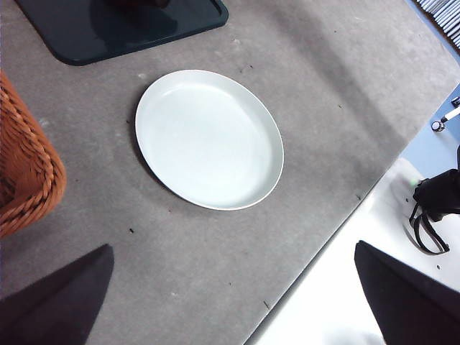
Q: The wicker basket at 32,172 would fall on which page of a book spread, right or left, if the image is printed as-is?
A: Left.
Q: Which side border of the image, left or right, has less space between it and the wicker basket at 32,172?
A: Left.
